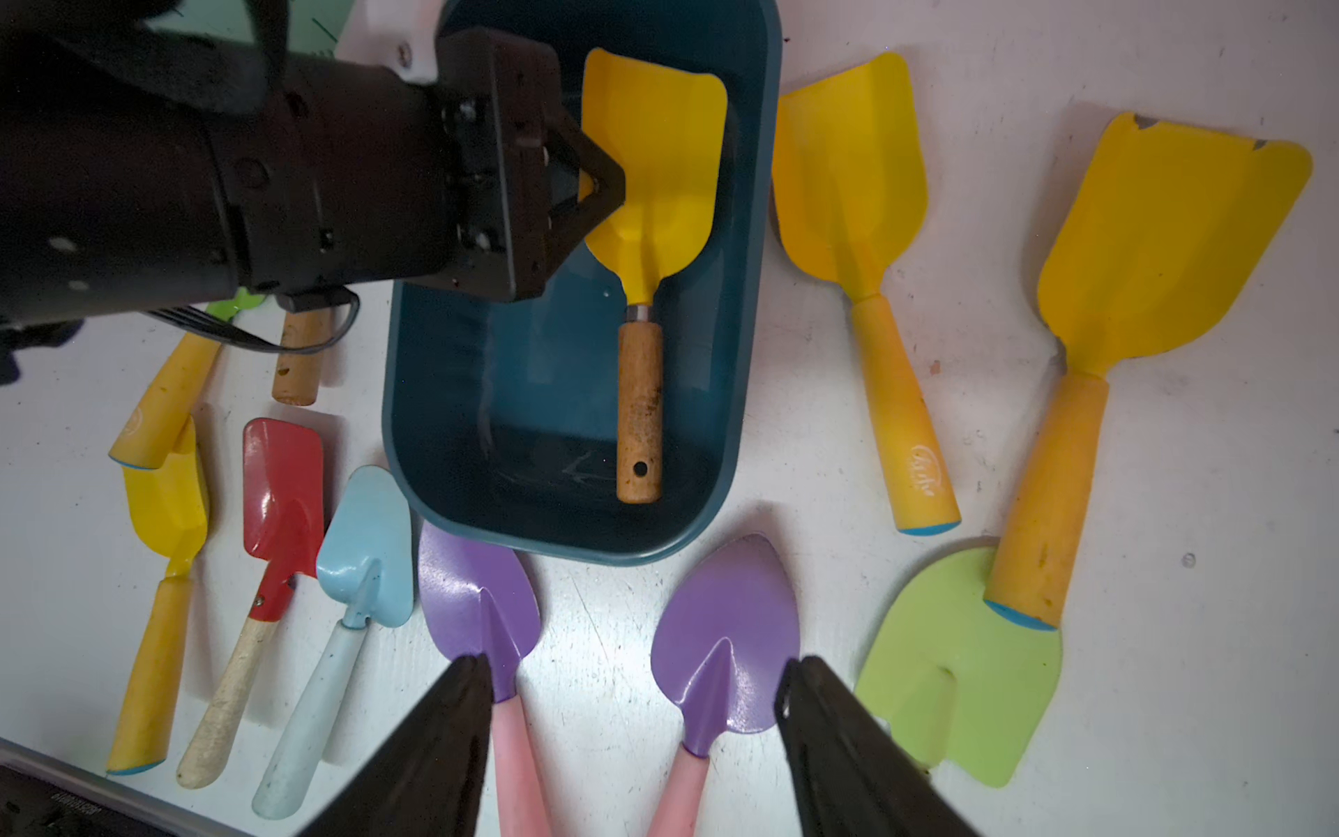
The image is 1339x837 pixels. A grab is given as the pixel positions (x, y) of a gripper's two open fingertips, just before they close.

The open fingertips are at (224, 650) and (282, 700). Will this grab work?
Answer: Yes

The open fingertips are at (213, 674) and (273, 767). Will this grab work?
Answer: Yes

